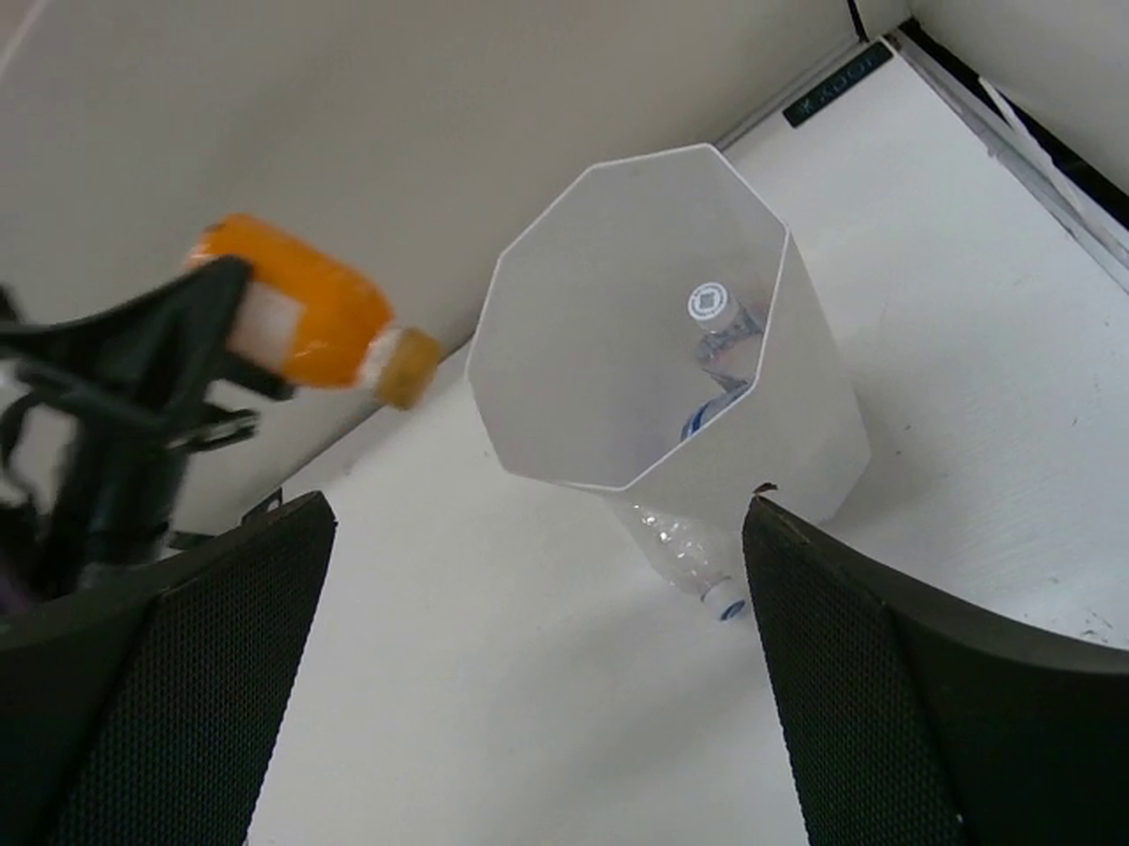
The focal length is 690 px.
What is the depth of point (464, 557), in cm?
81.0
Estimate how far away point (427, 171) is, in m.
0.71
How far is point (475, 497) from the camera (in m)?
0.83
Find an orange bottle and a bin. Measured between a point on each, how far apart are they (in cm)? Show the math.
Orange bottle: pixel (311, 326), depth ≈ 31.9 cm
Bin: pixel (583, 353), depth ≈ 53.5 cm
Offset across the image ≈ 13.2 cm
Depth offset = 53.5 − 31.9 = 21.6 cm
Distance = √(offset across the image² + depth offset²) = √(13.2² + 21.6²) = 25.3 cm
